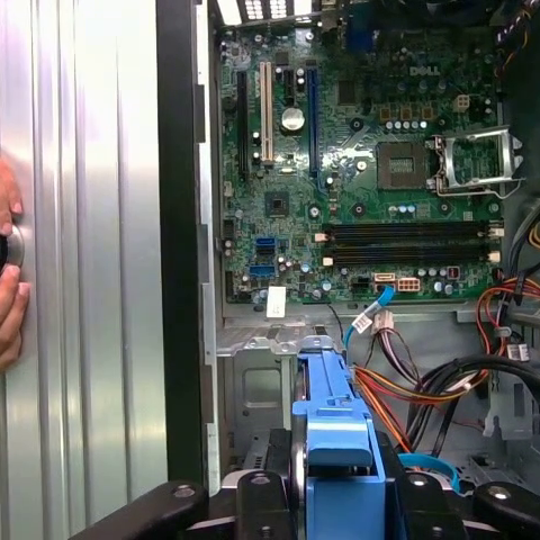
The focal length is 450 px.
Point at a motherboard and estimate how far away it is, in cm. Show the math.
Position in the image: (338, 214)
Edges: (359, 51), (361, 301)
Size in the image = sqrt((361 - 359)**2 + (301 - 51)**2) = 250 px
Physical size ~ 21.9 cm
Depth = focal length * physical size / size in the image = 450 * 21.9 / 250 = 39.4 cm
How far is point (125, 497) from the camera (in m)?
0.411
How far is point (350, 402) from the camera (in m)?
0.151
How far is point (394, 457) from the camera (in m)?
0.125
